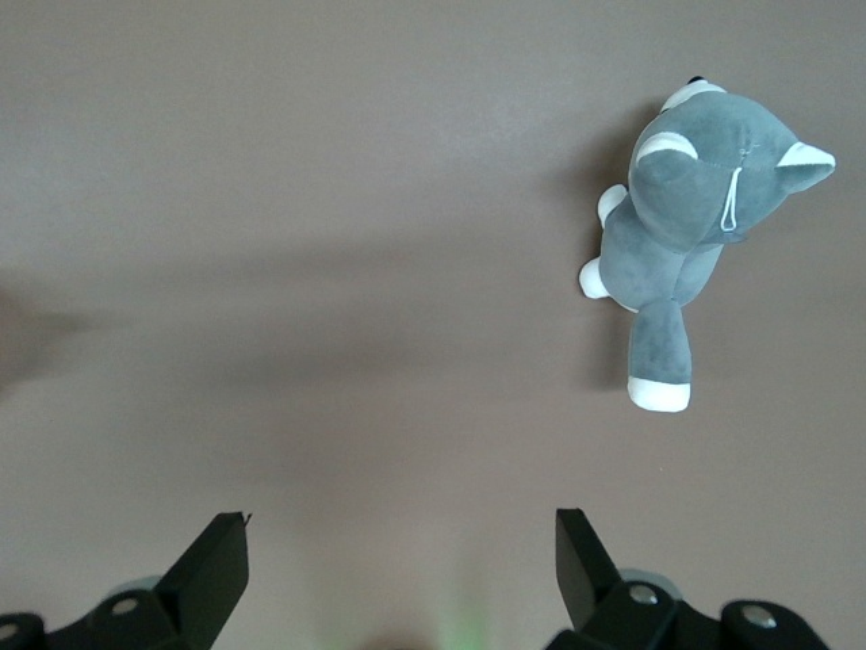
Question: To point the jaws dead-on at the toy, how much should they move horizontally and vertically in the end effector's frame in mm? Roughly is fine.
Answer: Right: 210 mm / up: 151 mm

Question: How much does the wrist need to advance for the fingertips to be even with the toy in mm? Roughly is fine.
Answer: 217 mm

